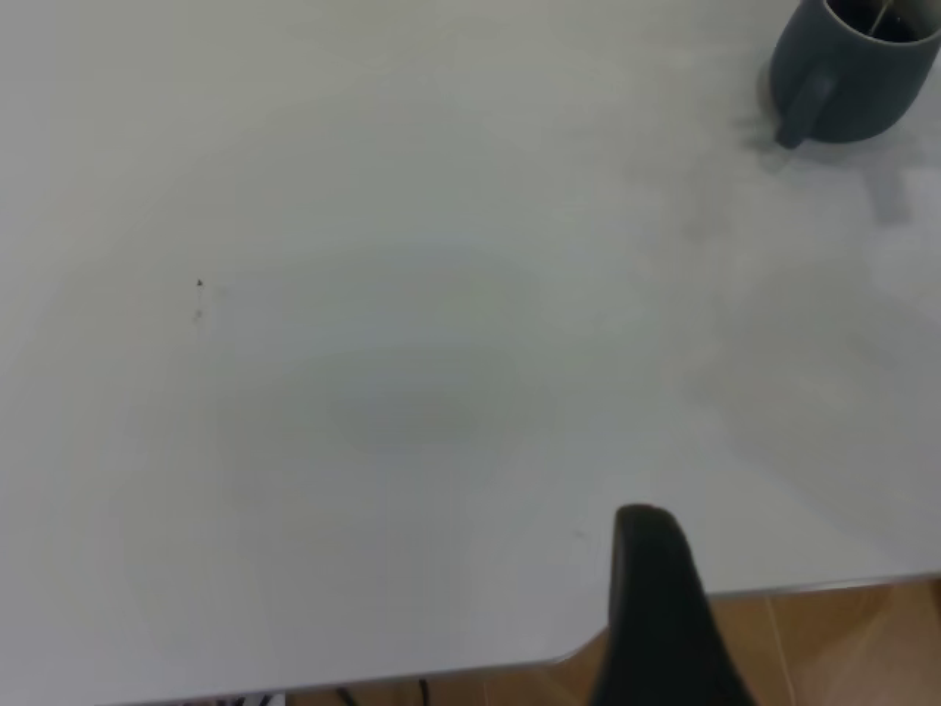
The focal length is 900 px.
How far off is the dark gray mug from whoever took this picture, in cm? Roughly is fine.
52
